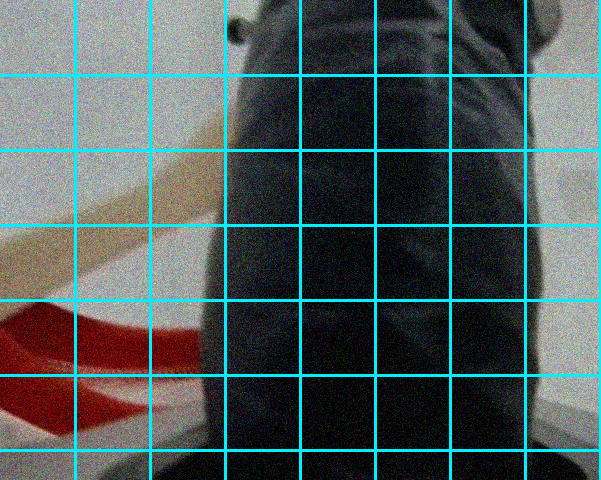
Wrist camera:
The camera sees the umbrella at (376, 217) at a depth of 6 cm.
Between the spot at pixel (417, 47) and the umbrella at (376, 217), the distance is 4 cm.
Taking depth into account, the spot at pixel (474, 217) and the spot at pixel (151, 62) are 43 cm apart.
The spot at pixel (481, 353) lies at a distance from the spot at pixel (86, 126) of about 42 cm.
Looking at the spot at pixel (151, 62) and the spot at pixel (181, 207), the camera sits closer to the spot at pixel (181, 207).
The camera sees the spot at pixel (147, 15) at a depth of 35 cm.
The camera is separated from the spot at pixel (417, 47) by 6 cm.
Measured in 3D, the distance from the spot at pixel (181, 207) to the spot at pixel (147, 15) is 39 cm.
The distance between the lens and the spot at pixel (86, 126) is 33 cm.
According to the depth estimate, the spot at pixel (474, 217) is 6 cm from the camera.
